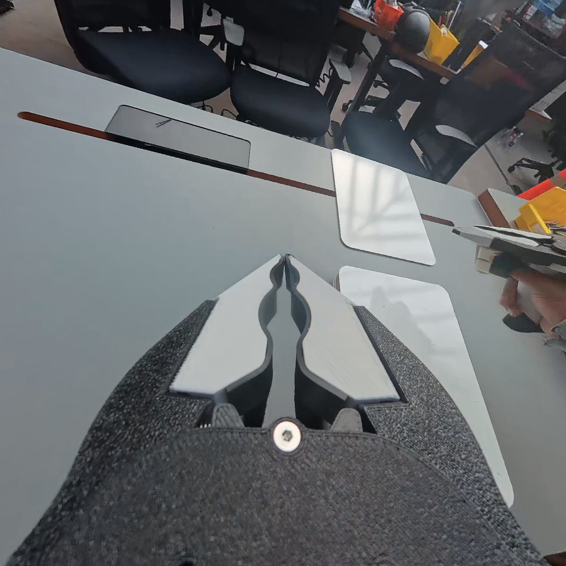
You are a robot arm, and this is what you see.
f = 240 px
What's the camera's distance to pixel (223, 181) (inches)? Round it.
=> 18 in
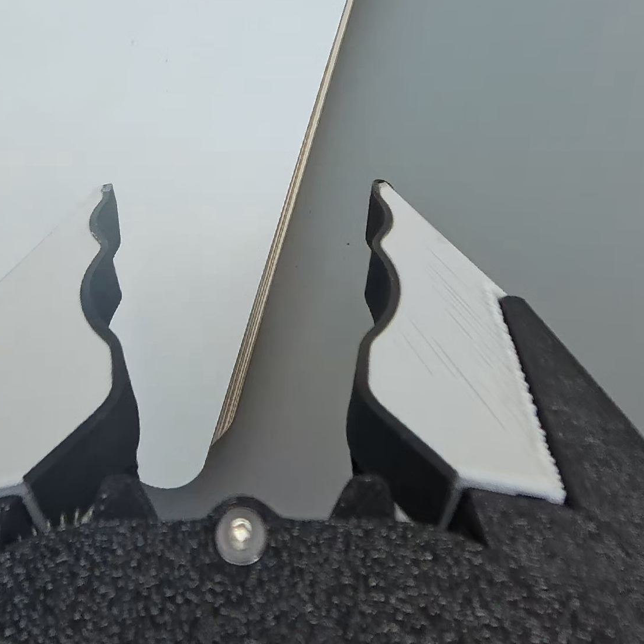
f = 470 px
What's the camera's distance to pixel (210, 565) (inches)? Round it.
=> 2 in
